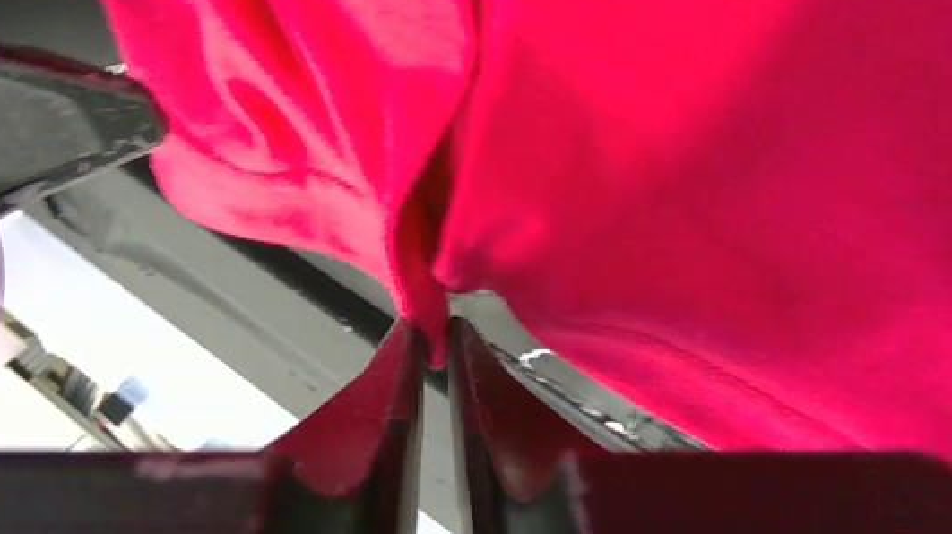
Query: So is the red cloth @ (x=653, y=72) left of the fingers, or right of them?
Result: Right.
